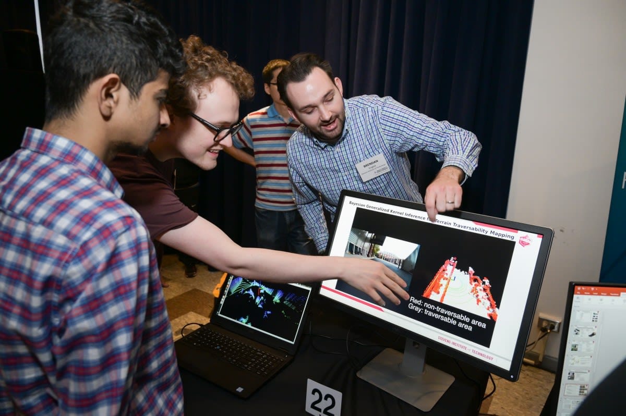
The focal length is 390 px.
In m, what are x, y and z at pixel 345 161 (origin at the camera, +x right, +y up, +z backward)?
(0.14, 0.20, -1.65)

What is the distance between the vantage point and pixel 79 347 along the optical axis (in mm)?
522

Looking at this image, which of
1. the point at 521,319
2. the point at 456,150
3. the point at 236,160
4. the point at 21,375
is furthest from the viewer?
the point at 236,160

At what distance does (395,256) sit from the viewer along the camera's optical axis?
1025 mm

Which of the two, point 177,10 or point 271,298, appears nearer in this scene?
point 271,298

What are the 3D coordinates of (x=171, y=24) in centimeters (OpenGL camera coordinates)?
(-136, 177, -370)

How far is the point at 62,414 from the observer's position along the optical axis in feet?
1.81

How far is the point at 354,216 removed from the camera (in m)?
1.12

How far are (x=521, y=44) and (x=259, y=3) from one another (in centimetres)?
205

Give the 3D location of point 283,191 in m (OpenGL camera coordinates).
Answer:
(-0.21, 0.12, -2.74)

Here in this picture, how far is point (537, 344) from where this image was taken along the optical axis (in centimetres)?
227

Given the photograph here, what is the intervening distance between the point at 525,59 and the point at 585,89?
33 centimetres

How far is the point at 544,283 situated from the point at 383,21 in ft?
6.14

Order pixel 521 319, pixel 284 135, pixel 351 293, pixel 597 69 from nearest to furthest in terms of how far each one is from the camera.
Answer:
pixel 521 319
pixel 351 293
pixel 597 69
pixel 284 135

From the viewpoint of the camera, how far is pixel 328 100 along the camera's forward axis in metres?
1.62

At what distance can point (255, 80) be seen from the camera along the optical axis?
129 inches

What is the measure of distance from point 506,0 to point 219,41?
235cm

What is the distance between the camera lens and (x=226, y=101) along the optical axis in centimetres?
108

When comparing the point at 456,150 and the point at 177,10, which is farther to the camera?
the point at 177,10

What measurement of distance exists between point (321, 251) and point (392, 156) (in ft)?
1.72

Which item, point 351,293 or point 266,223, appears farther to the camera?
point 266,223

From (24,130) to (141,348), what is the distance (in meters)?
2.90

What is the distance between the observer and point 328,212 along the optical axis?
2.62 metres
